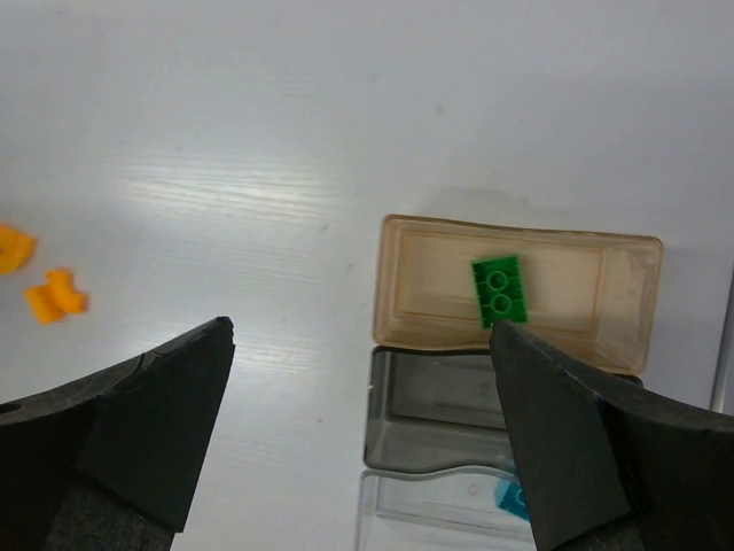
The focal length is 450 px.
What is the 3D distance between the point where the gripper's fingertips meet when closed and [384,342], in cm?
13.3

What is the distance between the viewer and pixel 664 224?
0.309m

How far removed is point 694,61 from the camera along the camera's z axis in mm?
298

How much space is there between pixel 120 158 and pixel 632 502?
40.0 cm

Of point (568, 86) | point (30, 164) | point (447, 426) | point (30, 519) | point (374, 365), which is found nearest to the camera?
point (30, 519)

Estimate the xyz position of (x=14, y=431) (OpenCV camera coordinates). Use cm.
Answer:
(-5.0, 2.2, 6.2)

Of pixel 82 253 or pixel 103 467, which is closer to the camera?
pixel 103 467

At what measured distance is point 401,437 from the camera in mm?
344

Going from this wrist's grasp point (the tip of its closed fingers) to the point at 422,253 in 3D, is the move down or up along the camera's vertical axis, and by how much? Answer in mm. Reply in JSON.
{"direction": "up", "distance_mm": 33}

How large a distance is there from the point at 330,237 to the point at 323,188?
3.6 cm

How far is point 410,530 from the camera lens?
0.354m

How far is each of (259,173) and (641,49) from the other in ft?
0.927

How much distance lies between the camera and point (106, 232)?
36.6cm

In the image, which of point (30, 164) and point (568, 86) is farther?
point (30, 164)

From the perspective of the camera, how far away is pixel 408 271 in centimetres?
33.6

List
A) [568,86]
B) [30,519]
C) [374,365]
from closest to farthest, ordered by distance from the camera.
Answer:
1. [30,519]
2. [374,365]
3. [568,86]

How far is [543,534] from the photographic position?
0.342ft

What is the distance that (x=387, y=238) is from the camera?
33.4cm

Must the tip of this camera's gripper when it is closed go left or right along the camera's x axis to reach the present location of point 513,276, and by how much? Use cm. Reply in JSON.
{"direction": "right", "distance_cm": 9.8}

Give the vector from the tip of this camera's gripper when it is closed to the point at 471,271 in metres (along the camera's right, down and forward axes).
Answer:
(0.075, -0.020, 0.180)

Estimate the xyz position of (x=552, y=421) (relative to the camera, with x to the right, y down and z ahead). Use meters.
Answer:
(0.038, 0.032, 0.098)

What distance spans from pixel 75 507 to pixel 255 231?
0.288 m

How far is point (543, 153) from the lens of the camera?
0.316 metres

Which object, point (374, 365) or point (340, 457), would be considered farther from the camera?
point (340, 457)

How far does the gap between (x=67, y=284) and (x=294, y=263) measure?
0.196 metres

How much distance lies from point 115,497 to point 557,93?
1.089 ft

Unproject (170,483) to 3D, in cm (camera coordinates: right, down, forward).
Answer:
(-4.9, 5.0, 10.6)
